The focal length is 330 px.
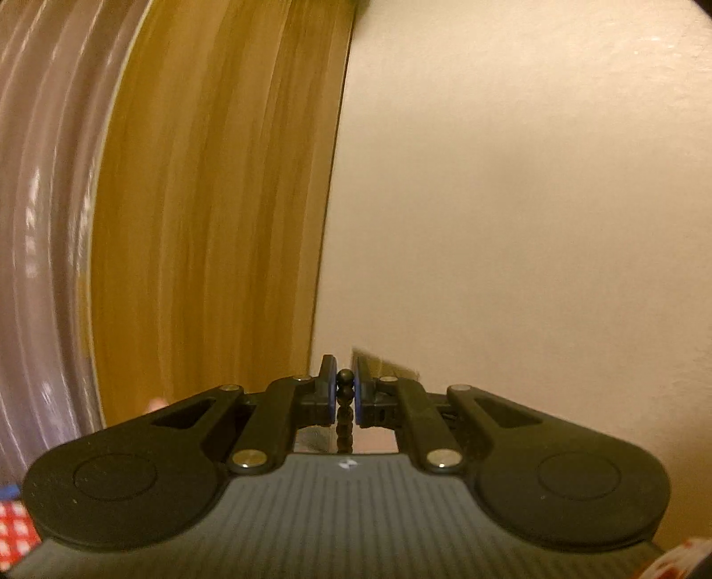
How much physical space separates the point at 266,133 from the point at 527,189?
494 mm

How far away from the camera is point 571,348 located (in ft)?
1.282

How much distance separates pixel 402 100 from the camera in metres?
0.592

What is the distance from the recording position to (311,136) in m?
0.686

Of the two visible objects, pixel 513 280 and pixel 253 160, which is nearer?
pixel 513 280

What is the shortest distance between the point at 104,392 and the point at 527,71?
90.8 cm

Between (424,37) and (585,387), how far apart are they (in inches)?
27.87

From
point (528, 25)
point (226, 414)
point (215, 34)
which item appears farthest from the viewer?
point (215, 34)

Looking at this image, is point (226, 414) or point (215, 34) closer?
point (226, 414)

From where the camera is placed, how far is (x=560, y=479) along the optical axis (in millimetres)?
45

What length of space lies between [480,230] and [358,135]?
0.355 meters

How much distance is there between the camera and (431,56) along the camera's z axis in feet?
1.759

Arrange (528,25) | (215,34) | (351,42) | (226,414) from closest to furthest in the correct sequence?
1. (226,414)
2. (528,25)
3. (215,34)
4. (351,42)

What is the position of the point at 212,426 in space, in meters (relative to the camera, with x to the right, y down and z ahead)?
(-0.032, 0.035, 0.069)

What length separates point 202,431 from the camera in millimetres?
67

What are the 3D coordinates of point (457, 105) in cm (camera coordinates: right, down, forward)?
(19.7, -31.6, 50.9)

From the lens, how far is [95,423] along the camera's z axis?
1040 millimetres

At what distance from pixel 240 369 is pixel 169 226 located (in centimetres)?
32.5

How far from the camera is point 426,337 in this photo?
0.570 metres

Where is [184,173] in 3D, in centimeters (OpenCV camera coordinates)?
(-28.4, -18.9, 50.6)

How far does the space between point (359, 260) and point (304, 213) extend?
163mm

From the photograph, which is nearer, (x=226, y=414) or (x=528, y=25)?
(x=226, y=414)

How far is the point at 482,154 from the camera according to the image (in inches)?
19.10
